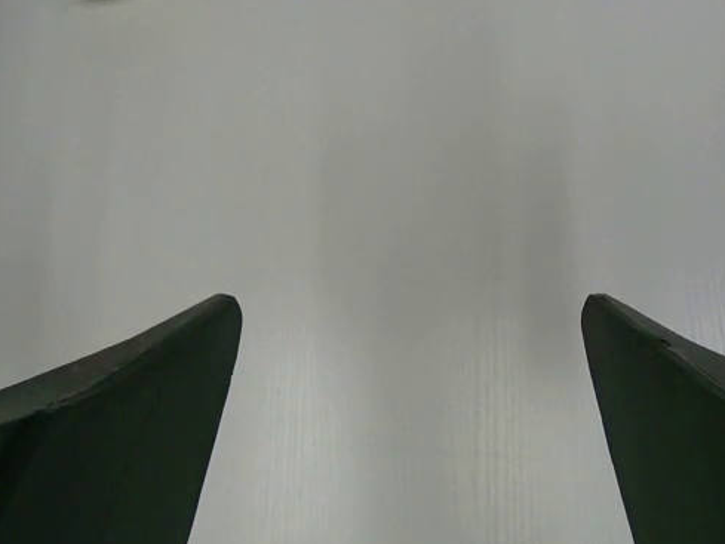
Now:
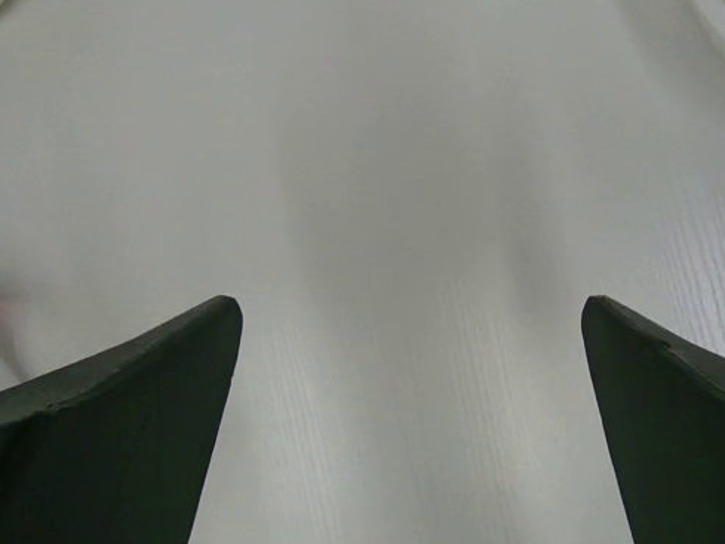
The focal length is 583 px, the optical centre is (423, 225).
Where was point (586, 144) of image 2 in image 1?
[704, 222]
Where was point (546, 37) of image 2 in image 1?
[679, 107]
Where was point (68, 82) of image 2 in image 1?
[184, 64]
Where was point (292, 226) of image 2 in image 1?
[382, 247]
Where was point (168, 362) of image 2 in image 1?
on the gripper
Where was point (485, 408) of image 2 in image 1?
[551, 474]
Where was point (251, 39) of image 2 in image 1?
[374, 55]
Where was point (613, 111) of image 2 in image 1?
out of view
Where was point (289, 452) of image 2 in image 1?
[334, 477]
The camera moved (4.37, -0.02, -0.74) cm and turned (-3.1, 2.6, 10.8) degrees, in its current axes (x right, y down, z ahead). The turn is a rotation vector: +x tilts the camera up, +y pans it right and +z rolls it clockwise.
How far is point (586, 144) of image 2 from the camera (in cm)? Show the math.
Same point in image 1: (704, 222)
Lens distortion: small
With the camera's turn undone = (704, 222) rotated by (3.1, -2.6, -10.8) degrees = (665, 142)
Parallax in x = 665 - 586 = 79 px
Pixels from centre = 665 - 423 = 242 px
Depth = (focal length * move right - pixels from centre * move ahead) / parallax = (583 * 4.37 - 242 * (-0.74)) / 79 = (2547.71 - (-179.08)) / 79 = 2726.79 / 79 = 34.5 cm
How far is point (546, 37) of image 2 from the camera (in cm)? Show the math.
Same point in image 1: (679, 107)
Lens distortion: small
With the camera's turn undone = (679, 107) rotated by (3.1, -2.6, -10.8) degrees = (622, 33)
Parallax in x = 622 - 546 = 76 px
Pixels from centre = 622 - 423 = 199 px
Depth = (focal length * move right - pixels from centre * move ahead) / parallax = (583 * 4.37 - 199 * (-0.74)) / 76 = (2547.71 - (-147.26)) / 76 = 2694.97 / 76 = 35.5 cm
